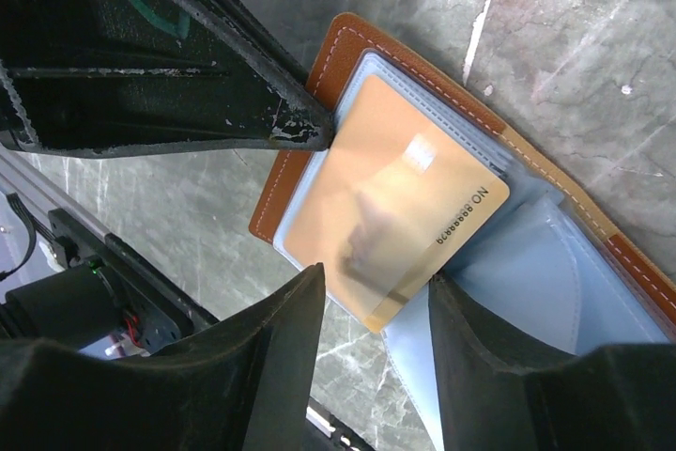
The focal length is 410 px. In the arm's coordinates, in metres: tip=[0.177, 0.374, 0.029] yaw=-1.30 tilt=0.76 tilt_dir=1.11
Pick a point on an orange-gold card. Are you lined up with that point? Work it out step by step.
Orange-gold card: pixel (404, 196)
Where the gripper would land if it went straight down: (374, 274)
Gap right in the image ≈ 0.013 m
Gap up in the image ≈ 0.033 m
Image right, in the arm's axes = (cos(yaw), sin(yaw)) = (cos(-1.30), sin(-1.30)) = (0.267, -0.964)
Image up, in the arm's axes = (-sin(yaw), cos(yaw)) = (0.964, 0.267)
Move = gap right × image right + gap up × image up = 0.013 × (0.267, -0.964) + 0.033 × (0.964, 0.267) = (0.035, -0.004) m
Goal = tip + move = (0.177, 0.374) + (0.035, -0.004) = (0.212, 0.370) m
Distance to move = √(0.035² + (-0.004)²) = 0.035 m
Lined up (within 0.02 m)? 0.035 ≥ 0.02, so no
